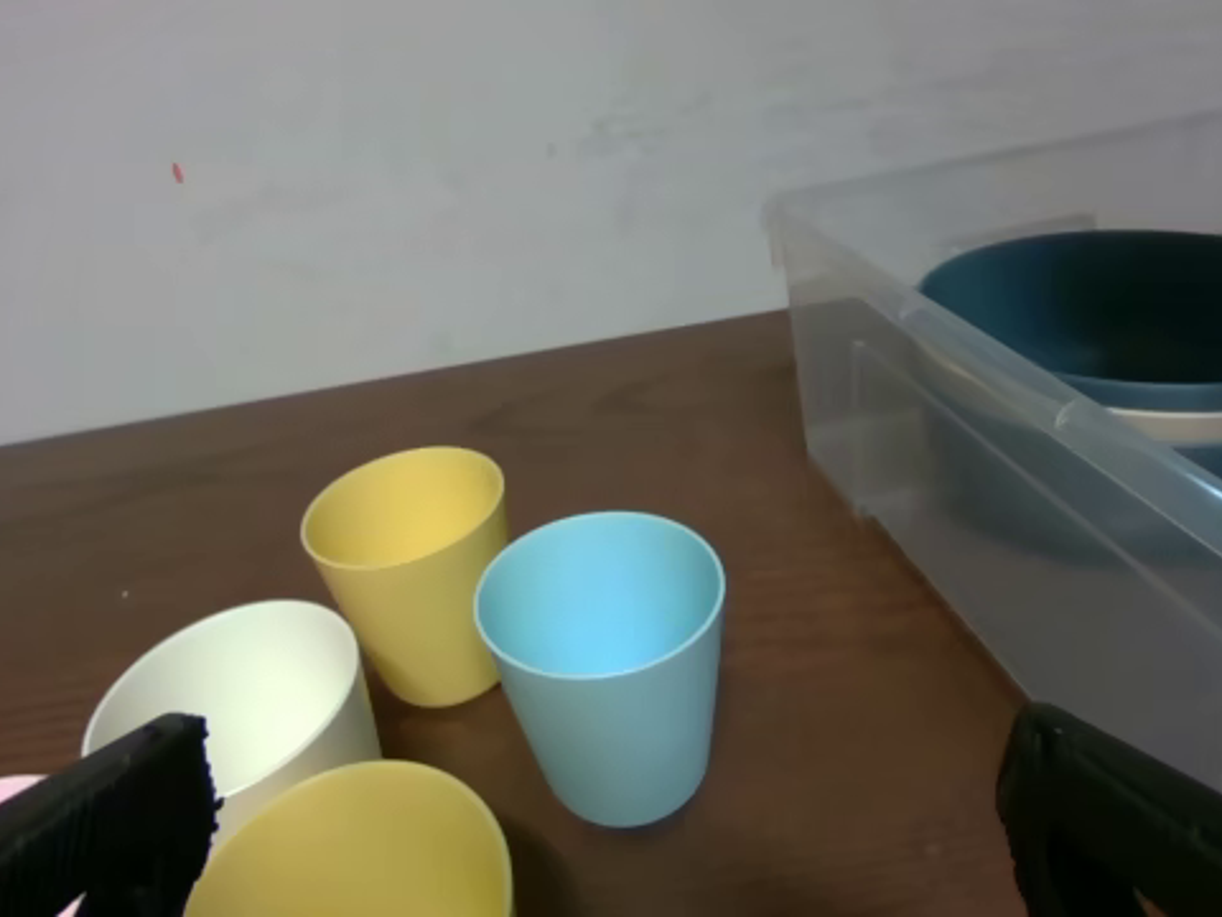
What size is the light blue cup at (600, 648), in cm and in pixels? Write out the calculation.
Actual size ~ 10.1 cm
Edges: (600, 513), (600, 824)
Size in pixels = 824 - 513 = 311 px
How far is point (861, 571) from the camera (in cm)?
36.5
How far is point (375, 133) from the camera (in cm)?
53.2
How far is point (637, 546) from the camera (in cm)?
28.1
